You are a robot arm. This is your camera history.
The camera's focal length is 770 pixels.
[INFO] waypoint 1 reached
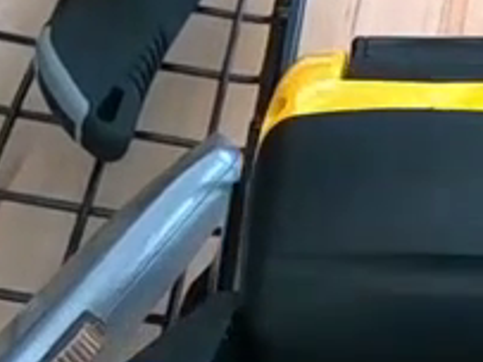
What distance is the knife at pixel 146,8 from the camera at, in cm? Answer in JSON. {"answer_cm": 23.5}
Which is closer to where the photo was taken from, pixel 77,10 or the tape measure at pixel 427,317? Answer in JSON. {"answer": "tape measure at pixel 427,317"}
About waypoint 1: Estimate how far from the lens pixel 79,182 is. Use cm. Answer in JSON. {"answer_cm": 24.6}
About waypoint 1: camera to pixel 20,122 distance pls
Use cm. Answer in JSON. {"answer_cm": 25.9}
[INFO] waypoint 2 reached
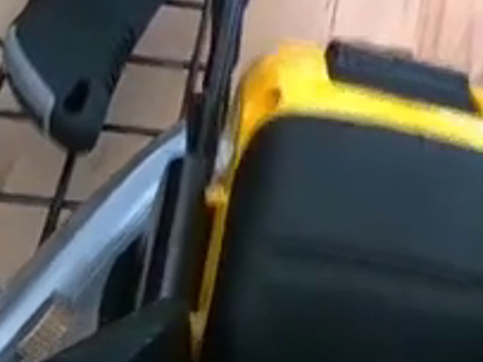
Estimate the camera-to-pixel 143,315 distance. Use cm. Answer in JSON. {"answer_cm": 10.1}
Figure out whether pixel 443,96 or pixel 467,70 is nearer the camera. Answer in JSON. {"answer": "pixel 443,96"}
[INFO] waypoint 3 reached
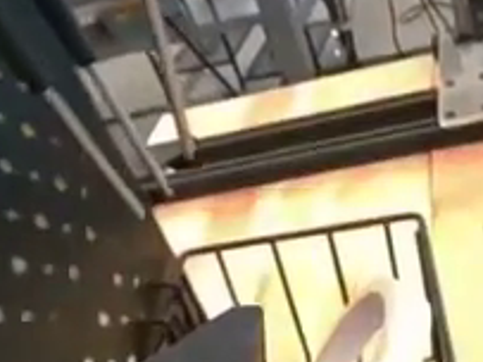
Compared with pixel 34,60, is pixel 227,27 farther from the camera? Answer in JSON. {"answer": true}
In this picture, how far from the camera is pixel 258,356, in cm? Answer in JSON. {"answer_cm": 9.3}
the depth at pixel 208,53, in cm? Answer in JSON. {"answer_cm": 257.9}
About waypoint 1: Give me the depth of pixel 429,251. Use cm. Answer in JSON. {"answer_cm": 9.1}
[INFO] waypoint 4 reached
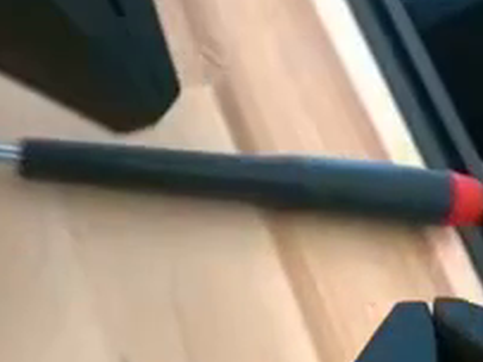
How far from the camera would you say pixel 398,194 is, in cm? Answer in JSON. {"answer_cm": 19.5}
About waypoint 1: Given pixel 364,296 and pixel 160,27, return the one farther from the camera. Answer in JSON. {"answer": "pixel 160,27"}
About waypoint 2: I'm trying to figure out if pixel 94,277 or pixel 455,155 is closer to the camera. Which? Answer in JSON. {"answer": "pixel 455,155"}
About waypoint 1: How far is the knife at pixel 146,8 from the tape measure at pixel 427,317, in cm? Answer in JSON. {"answer_cm": 16.8}
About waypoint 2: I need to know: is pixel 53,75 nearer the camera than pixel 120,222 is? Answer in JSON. {"answer": false}
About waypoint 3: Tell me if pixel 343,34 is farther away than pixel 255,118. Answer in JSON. {"answer": true}
